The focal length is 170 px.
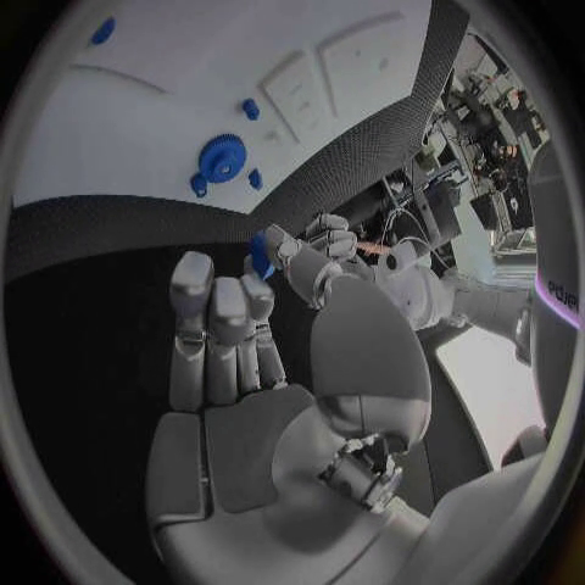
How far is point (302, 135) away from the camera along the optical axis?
204 mm

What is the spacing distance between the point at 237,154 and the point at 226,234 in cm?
23.9

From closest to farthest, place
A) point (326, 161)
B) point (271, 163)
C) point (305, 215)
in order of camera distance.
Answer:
1. point (271, 163)
2. point (326, 161)
3. point (305, 215)

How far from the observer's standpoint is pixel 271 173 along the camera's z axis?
263 millimetres

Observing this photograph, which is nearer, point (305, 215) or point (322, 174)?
point (322, 174)

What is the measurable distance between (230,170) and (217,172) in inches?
0.70

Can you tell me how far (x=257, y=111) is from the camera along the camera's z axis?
5.05 inches

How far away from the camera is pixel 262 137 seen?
0.590ft

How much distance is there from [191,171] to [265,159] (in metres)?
0.111

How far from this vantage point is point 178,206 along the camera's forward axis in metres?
0.207

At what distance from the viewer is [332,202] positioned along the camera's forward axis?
0.581 m

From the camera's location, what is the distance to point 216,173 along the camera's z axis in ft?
0.554

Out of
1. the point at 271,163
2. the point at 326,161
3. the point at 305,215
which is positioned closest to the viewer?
the point at 271,163

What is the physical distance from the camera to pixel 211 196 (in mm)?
231

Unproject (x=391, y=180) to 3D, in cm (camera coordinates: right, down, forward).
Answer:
(108.1, -92.3, 136.1)

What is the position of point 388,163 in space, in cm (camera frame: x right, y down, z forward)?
(34.2, -34.9, 43.5)

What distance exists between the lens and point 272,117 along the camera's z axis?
6.19 inches

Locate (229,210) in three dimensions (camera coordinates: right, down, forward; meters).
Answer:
(-0.116, -0.131, 0.303)

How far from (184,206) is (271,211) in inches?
9.24

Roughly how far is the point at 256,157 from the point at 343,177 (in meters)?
0.307

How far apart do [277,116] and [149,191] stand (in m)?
0.174

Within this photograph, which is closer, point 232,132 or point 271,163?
point 232,132

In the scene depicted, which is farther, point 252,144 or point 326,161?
point 326,161
